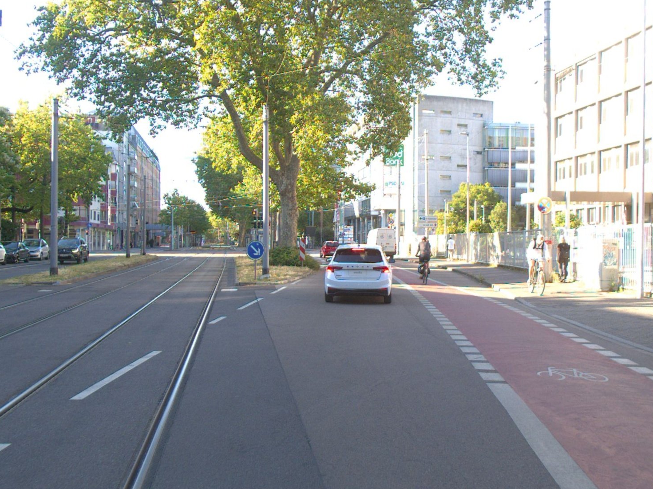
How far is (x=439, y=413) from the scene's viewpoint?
6521mm

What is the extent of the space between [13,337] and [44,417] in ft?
18.6

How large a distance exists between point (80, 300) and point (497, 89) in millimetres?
25499

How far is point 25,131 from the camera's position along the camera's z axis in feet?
200

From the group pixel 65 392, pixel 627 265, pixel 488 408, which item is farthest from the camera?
pixel 627 265

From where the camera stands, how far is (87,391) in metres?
7.36

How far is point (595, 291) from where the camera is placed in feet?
70.6

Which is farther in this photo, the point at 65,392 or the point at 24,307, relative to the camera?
the point at 24,307

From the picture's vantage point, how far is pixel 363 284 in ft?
57.0

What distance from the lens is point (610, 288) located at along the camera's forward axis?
847 inches

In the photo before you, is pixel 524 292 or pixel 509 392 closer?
pixel 509 392

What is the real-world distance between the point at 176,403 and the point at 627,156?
66201 mm

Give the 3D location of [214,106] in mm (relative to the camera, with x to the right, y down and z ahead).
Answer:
(-6800, -8028, 43676)

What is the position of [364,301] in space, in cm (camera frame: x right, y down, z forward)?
(97, 140, 1845)

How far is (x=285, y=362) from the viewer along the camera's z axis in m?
9.13

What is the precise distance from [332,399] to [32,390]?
3151 millimetres

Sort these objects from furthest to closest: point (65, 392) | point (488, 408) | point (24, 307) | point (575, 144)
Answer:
point (575, 144)
point (24, 307)
point (65, 392)
point (488, 408)

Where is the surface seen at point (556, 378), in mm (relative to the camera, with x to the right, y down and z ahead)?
(2701, 1502, 8415)

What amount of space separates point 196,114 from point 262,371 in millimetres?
32827

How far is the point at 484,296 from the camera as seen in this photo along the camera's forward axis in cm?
2112

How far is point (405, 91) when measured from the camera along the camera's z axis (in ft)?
115

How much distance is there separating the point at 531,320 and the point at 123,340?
796 cm

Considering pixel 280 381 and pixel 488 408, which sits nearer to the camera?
pixel 488 408
